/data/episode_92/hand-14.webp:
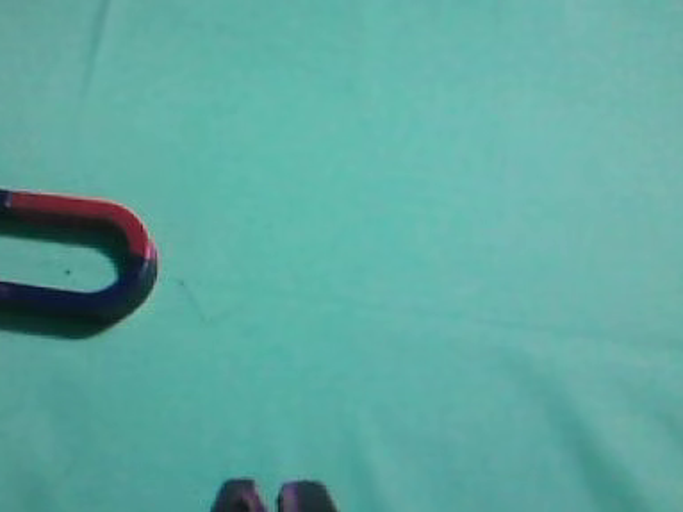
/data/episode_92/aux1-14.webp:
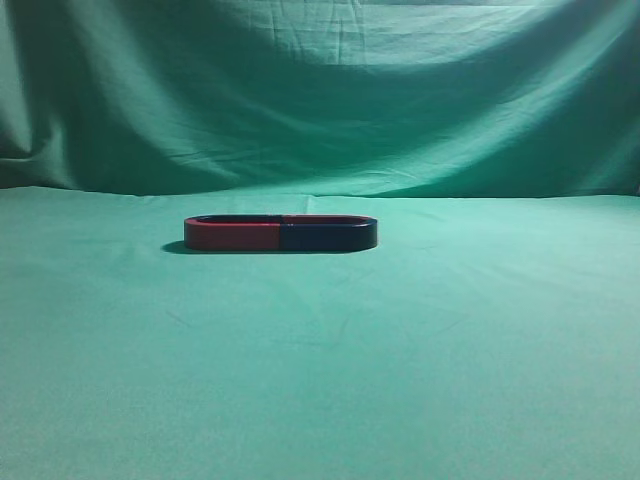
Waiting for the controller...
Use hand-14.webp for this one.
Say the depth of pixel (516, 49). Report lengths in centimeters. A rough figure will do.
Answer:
54 centimetres
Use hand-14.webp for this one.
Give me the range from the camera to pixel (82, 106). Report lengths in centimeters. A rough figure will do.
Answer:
53 centimetres
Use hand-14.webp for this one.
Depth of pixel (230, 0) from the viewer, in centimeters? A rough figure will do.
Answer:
55 centimetres
